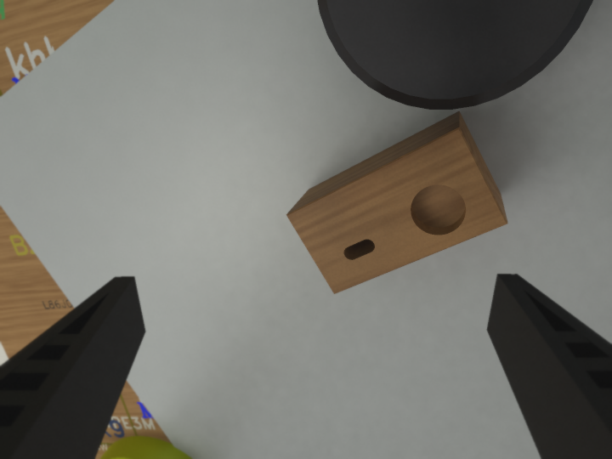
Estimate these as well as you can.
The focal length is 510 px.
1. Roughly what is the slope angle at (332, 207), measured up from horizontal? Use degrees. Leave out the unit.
0
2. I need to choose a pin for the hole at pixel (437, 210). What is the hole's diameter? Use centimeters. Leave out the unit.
2
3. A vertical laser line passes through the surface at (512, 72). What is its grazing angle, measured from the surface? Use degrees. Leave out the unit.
89
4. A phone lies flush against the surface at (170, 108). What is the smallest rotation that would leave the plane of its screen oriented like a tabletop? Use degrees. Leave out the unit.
0
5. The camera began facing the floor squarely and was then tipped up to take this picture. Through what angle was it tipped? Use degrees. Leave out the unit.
27
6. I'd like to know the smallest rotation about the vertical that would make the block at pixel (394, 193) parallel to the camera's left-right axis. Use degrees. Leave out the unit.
32
